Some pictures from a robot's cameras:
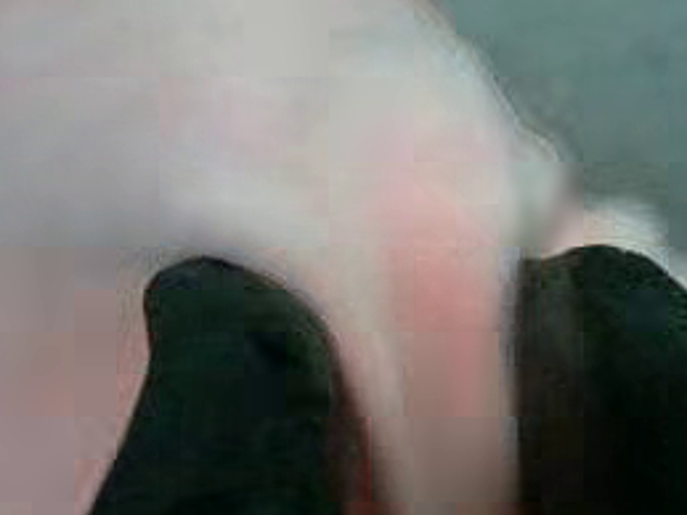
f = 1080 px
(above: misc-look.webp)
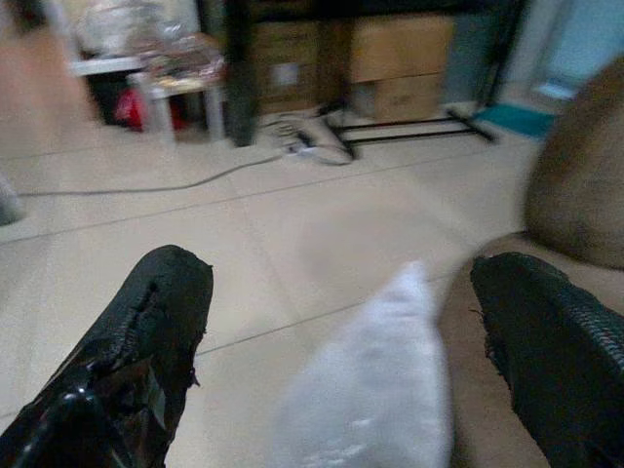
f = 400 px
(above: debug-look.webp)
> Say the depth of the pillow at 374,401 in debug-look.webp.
Approx. 39.0cm.
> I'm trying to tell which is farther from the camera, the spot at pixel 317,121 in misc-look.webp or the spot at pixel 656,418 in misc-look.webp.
The spot at pixel 317,121 in misc-look.webp.
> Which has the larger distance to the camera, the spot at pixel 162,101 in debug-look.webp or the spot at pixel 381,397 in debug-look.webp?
The spot at pixel 162,101 in debug-look.webp.
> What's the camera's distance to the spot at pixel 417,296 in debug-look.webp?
Approx. 48.7cm.
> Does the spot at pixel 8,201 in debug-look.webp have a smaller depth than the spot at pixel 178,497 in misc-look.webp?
No.
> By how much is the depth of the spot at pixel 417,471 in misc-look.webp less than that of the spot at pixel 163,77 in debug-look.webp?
127.2cm.
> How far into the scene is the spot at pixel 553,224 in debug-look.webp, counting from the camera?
Approx. 52.7cm.
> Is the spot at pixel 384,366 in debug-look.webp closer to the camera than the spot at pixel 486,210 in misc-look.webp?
No.
